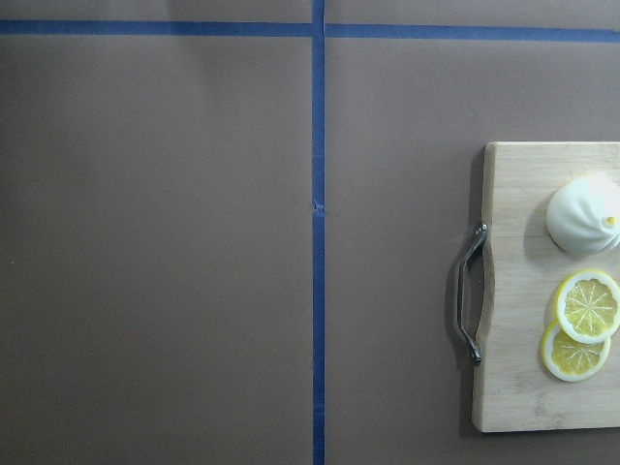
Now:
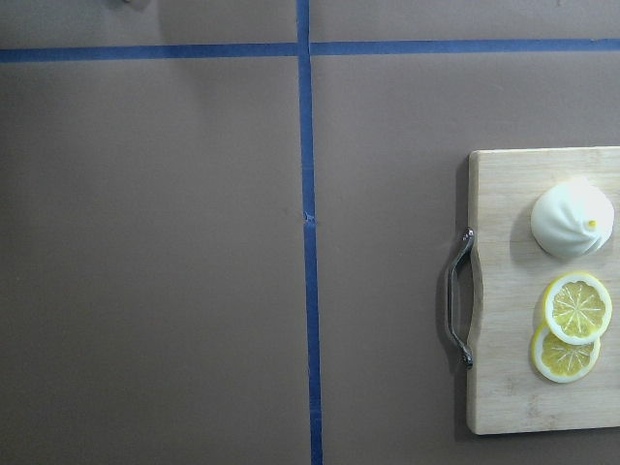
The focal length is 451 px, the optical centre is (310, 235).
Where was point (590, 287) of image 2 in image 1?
[603, 285]
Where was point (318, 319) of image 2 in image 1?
[324, 311]
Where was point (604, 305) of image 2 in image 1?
[616, 304]
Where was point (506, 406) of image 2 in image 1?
[513, 404]
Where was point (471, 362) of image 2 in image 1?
[479, 359]
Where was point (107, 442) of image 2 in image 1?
[102, 433]
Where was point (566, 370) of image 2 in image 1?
[575, 369]
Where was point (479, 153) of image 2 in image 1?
[495, 145]
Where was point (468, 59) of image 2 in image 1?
[487, 47]
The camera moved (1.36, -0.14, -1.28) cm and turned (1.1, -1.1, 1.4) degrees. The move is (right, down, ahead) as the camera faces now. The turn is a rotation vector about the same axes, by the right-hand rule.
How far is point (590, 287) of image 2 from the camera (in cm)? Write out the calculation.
In image 1: (603, 285)
Lens distortion: small
Without the rotation = (603, 285) rotated by (-1.1, 1.1, -1.4) degrees = (617, 287)
Disparity in x = 617 - 590 = 27 px
Pixels from centre = 617 - 310 = 307 px
Depth = (focal length * move right - pixels from centre * move ahead) / disparity = (451 * 1.36 - 307 * (-1.28)) / 27 = (613.36 - (-392.96)) / 27 = 1006.32 / 27 = 37.3 cm
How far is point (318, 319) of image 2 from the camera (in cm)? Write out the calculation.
In image 1: (324, 311)
Lens distortion: small
Without the rotation = (324, 311) rotated by (-1.1, 1.1, -1.4) degrees = (335, 320)
Disparity in x = 335 - 318 = 17 px
Pixels from centre = 335 - 310 = 25 px
Depth = (focal length * move right - pixels from centre * move ahead) / disparity = (451 * 1.36 - 25 * (-1.28)) / 17 = (613.36 - (-32)) / 17 = 645.36 / 17 = 38.0 cm
